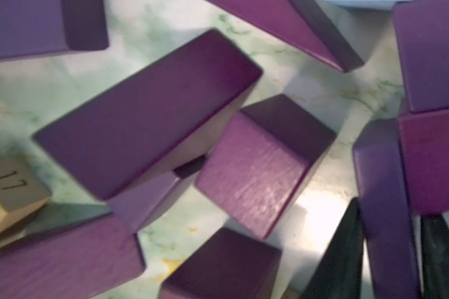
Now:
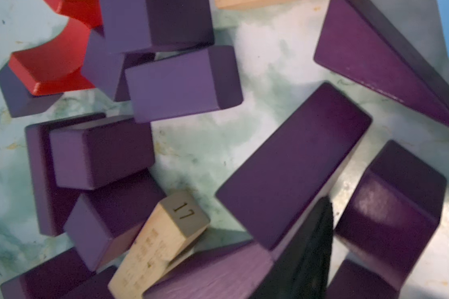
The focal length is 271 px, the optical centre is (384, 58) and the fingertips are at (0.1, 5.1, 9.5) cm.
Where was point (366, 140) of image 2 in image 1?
[254, 93]
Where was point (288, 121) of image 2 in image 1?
[156, 63]
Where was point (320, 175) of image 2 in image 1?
[188, 124]
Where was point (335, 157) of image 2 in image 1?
[210, 106]
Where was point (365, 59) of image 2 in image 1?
out of view
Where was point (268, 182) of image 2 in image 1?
[115, 126]
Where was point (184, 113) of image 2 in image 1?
[18, 54]
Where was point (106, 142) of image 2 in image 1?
out of view
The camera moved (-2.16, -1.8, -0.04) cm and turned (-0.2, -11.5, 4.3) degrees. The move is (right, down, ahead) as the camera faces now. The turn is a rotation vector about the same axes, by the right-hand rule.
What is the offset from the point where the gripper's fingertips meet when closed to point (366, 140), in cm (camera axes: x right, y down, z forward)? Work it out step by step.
Same point in image 1: (254, 93)
Lens distortion: small
With the camera's turn undone = (254, 93) rotated by (0.2, 11.5, -4.3) degrees = (318, 97)
Parallax in x = 318 - 366 = -48 px
Pixels from centre = 318 - 384 = -66 px
Depth = (focal length × move right - pixels from centre × move ahead) / parallax = (271 × (-2.16) - (-66) × (-0.04)) / (-48) = (-585.36 - 2.64) / (-48) = -588 / (-48) = 12.2 cm
Right of the camera ≈ -0.8 cm
Down from the camera ≈ 3.5 cm
From the fingertips = (right, down, depth) - fingertips = (-0.8, 3.5, 12.2) - (0.1, 5.1, 9.5) = (-0.9, -1.6, 2.7) cm
If I closed now, would that point be between the fingertips? no
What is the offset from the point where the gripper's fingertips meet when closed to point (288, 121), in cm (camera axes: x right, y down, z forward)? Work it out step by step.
Same point in image 1: (156, 63)
Lens distortion: small
With the camera's turn undone = (156, 63) rotated by (0.2, 11.5, -4.3) degrees = (237, 74)
Parallax in x = 237 - 288 = -51 px
Pixels from centre = 237 - 384 = -147 px
Depth = (focal length × move right - pixels from centre × move ahead) / parallax = (271 × (-2.16) - (-147) × (-0.04)) / (-51) = (-585.36 - 5.88) / (-51) = -591.24 / (-51) = 11.6 cm
Right of the camera ≈ -4.1 cm
Down from the camera ≈ 2.5 cm
From the fingertips = (right, down, depth) - fingertips = (-4.1, 2.5, 11.6) - (0.1, 5.1, 9.5) = (-4.2, -2.6, 2.1) cm
If I closed now, would that point be between the fingertips? no
